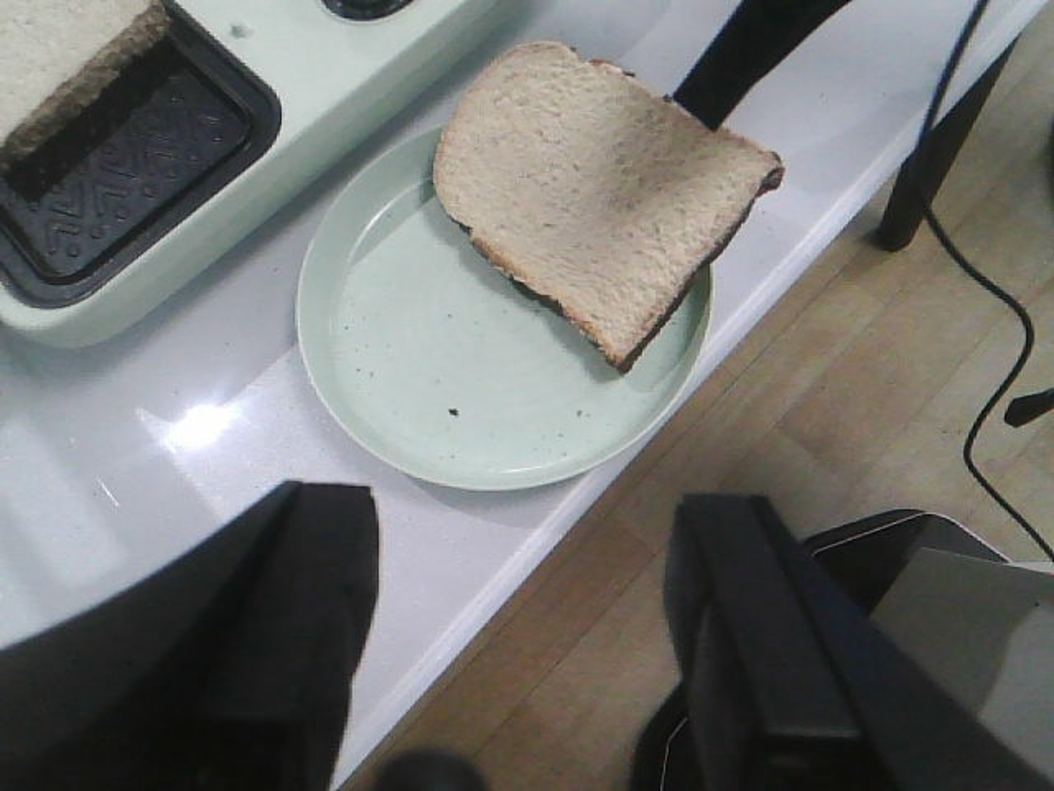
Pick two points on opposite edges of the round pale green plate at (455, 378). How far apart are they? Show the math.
True size ≈ 17.5 cm
Edge pixels: (313, 242), (650, 425)
Size in pixels = √((650 − 313)² + (425 − 242)²) = 383 px
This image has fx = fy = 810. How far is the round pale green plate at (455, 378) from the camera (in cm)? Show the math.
Depth = focal length × true size / size in pixels = 810 × 17.5 / 383 = 37.0 cm
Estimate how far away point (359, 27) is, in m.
0.370
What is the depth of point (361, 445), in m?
0.339
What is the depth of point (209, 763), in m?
0.076
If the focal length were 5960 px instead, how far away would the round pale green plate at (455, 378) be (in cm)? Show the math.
Depth = focal length × true size / size in pixels = 5960 × 17.5 / 383 = 272.3 cm
